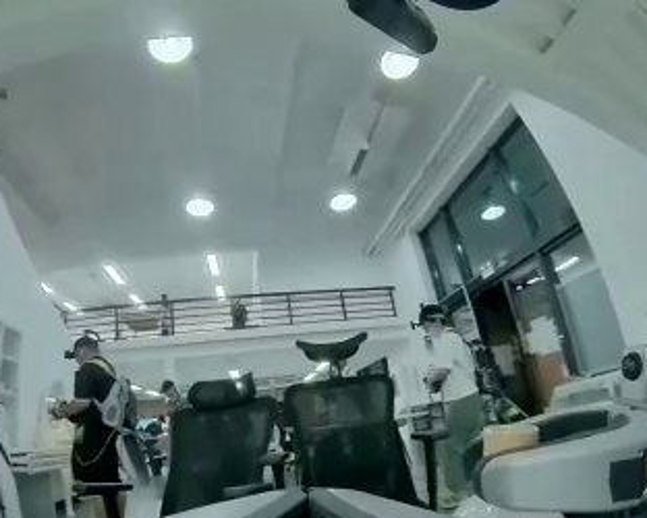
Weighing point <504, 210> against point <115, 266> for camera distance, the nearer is point <504, 210>.
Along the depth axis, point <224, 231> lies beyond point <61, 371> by 4.15m.
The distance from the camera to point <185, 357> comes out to 5.23m.
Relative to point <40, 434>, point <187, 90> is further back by 2.29m.
